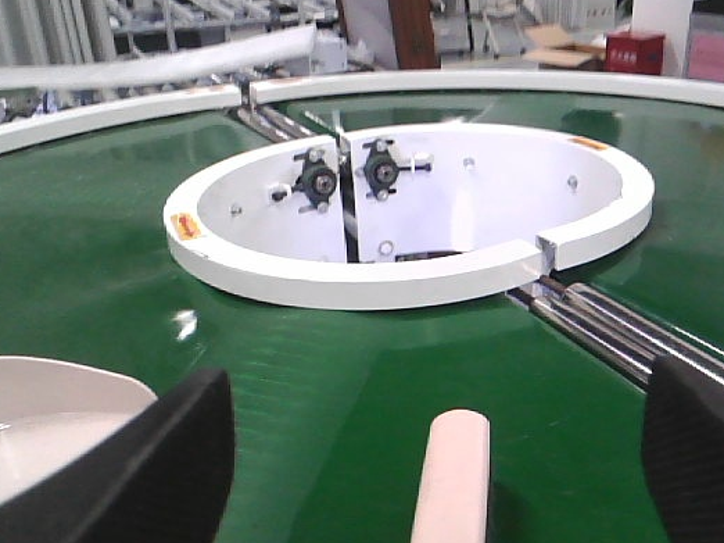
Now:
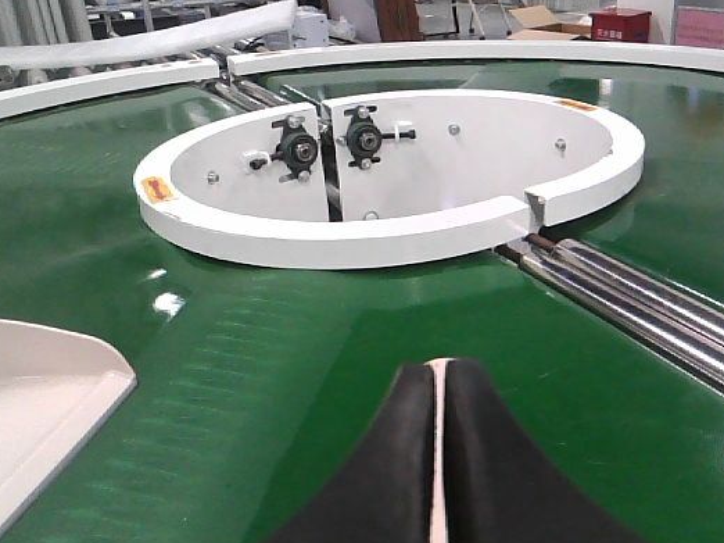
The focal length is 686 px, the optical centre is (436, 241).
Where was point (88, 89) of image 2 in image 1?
[115, 116]
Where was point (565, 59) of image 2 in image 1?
[577, 91]
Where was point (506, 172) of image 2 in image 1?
[519, 206]
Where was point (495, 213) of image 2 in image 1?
[508, 258]
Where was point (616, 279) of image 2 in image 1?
[624, 326]
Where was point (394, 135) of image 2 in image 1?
[410, 168]
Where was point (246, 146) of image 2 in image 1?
[268, 178]
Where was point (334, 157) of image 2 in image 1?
[352, 187]
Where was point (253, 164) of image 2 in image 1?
[274, 196]
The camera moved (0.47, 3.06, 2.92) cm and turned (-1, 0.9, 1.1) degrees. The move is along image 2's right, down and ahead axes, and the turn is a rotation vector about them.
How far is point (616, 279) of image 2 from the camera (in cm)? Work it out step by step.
In image 1: (624, 326)
Lens distortion: small
Corrected for the turn = (624, 326) rotated by (1, -0.9, -1.1) degrees = (614, 310)
Disparity in y = 310 - 279 = 31 px
Pixels from centre = 310 - 241 = 69 px
Depth = (focal length * move down - pixels from centre * move ahead) / disparity = (686 * 3.06 - 69 * 2.92) / 31 = (2099.16 - 201.48) / 31 = 1897.68 / 31 = 61.2 cm
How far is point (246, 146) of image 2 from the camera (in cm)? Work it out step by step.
In image 1: (268, 178)
Lens distortion: small
Corrected for the turn = (268, 178) rotated by (1, -0.9, -1.1) degrees = (255, 169)
Disparity in y = 169 - 146 = 23 px
Pixels from centre = 169 - 241 = -72 px
Depth = (focal length * move down - pixels from centre * move ahead) / disparity = (686 * 3.06 - (-72) * 2.92) / 23 = (2099.16 - (-210.24)) / 23 = 2309.4 / 23 = 100.4 cm
